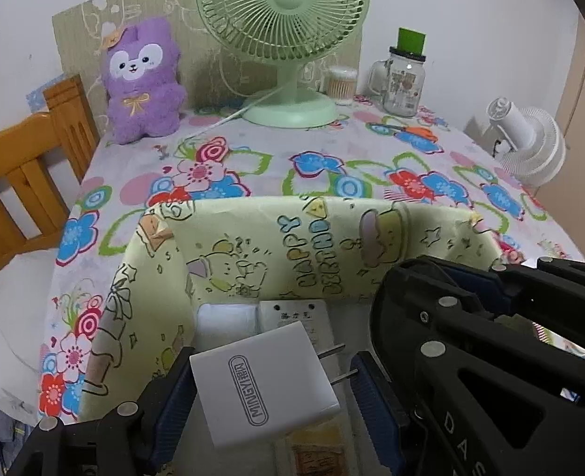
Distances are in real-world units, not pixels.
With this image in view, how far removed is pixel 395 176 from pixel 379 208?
0.750 ft

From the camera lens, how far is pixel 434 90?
25.49 inches

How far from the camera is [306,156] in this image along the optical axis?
0.362 m

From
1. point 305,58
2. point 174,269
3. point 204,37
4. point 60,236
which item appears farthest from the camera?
point 60,236

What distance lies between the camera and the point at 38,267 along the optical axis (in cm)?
29.5

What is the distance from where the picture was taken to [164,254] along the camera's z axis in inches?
5.54

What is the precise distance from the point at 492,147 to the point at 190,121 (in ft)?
3.386

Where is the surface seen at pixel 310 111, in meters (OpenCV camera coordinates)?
(0.031, -0.208, 0.439)

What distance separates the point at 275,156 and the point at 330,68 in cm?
28.6

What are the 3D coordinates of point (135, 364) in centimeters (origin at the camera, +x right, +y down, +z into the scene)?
(-6.6, 5.1, 9.9)

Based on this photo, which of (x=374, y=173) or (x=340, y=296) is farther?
(x=374, y=173)

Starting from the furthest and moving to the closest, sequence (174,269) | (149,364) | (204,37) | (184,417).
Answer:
(204,37), (174,269), (149,364), (184,417)

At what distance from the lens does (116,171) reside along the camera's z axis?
0.347 metres

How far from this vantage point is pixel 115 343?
0.090 m

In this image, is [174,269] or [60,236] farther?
[60,236]

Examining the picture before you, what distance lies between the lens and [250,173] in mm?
332

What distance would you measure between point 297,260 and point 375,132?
0.365 m

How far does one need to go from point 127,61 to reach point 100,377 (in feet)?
1.518

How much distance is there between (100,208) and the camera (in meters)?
0.291

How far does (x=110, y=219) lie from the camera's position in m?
0.277

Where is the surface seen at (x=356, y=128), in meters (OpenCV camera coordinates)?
(0.107, -0.183, 0.445)

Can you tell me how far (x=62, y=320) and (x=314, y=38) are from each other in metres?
0.424

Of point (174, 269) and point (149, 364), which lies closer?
point (149, 364)
